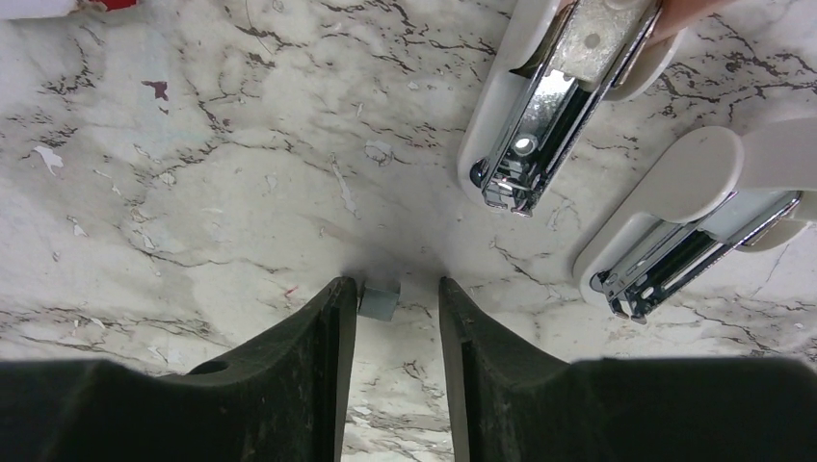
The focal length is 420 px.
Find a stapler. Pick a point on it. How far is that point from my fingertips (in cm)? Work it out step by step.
Where the fingertips would meet: pixel (396, 286), depth ≈ 14.9 cm
Stapler: pixel (722, 199), depth ≈ 9.6 cm
Ahead = object depth - fingertip depth = 9.6 - 14.9 = -5.3 cm
Right of the fingertips ≈ 7.7 cm
Down from the fingertips ≈ -2.7 cm
Total distance = sqrt(ahead^2 + right^2 + down^2) = sqrt((-5.3)^2 + 7.7^2 + (-2.7)^2) = 9.7 cm
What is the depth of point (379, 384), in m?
0.188
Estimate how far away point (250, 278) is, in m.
0.153
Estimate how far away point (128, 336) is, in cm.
17.6
